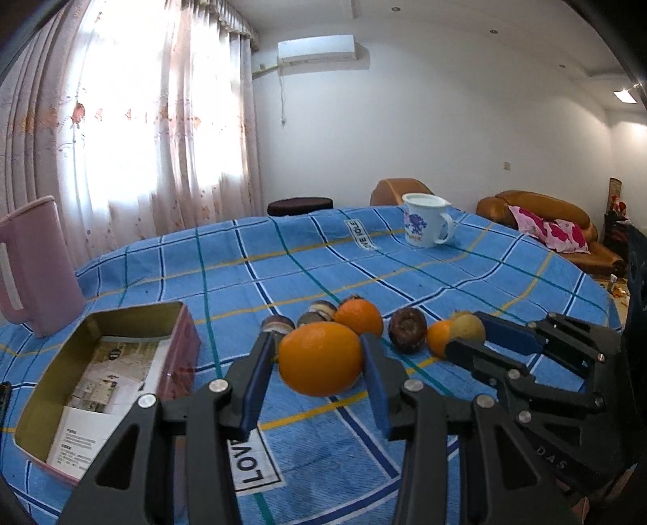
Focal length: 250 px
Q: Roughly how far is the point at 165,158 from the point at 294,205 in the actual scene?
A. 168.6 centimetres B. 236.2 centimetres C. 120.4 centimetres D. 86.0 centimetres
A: C. 120.4 centimetres
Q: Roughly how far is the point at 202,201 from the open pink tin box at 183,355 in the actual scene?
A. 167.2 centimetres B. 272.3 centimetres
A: A. 167.2 centimetres
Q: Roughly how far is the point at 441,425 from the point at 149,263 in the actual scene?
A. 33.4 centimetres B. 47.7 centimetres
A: B. 47.7 centimetres
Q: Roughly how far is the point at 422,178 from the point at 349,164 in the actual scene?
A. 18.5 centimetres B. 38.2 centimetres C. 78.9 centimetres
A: C. 78.9 centimetres
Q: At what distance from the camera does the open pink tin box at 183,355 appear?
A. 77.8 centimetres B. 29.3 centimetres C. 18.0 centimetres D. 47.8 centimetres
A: C. 18.0 centimetres
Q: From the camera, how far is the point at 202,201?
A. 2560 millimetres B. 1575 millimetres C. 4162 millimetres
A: B. 1575 millimetres
